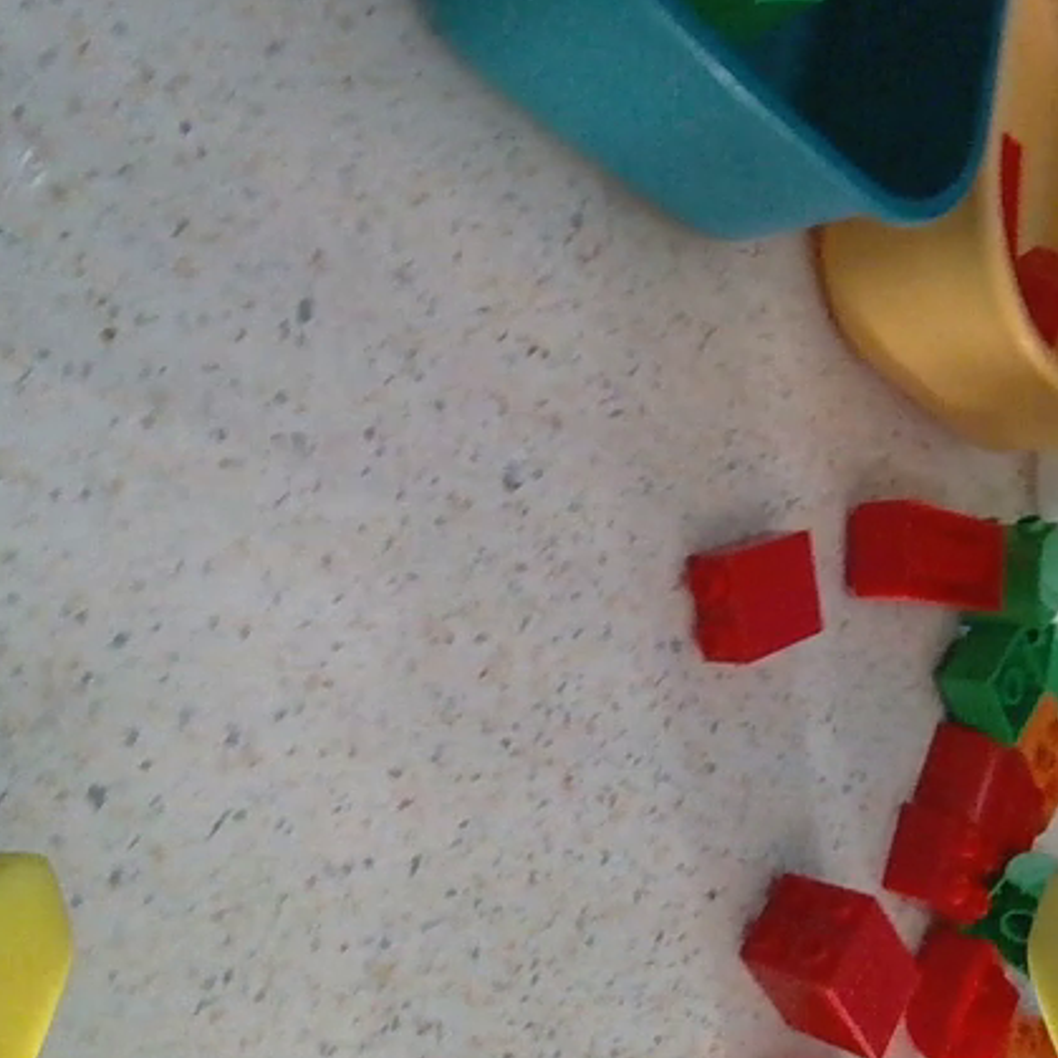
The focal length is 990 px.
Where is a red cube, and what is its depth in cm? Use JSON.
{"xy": [826, 955], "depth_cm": 27.3}
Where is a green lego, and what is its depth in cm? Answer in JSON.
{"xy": [1041, 582], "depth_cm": 35.0}
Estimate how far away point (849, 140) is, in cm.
28.6
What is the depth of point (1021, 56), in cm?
40.8
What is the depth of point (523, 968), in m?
0.240
